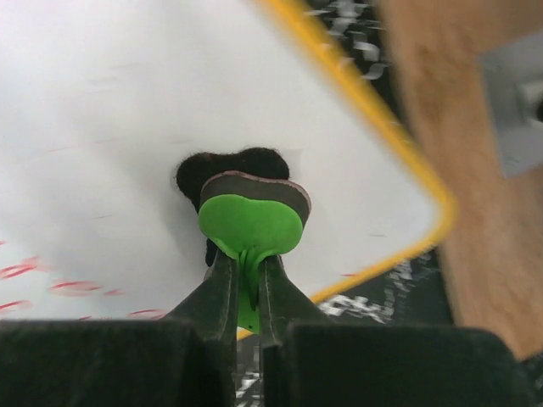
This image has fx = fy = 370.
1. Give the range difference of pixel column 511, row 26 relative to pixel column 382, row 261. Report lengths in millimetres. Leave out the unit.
119
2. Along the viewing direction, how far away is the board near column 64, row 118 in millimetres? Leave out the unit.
109
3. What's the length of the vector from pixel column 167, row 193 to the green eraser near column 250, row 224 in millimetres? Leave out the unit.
36
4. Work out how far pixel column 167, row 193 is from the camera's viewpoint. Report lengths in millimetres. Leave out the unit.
132
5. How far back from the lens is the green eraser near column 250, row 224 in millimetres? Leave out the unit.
118
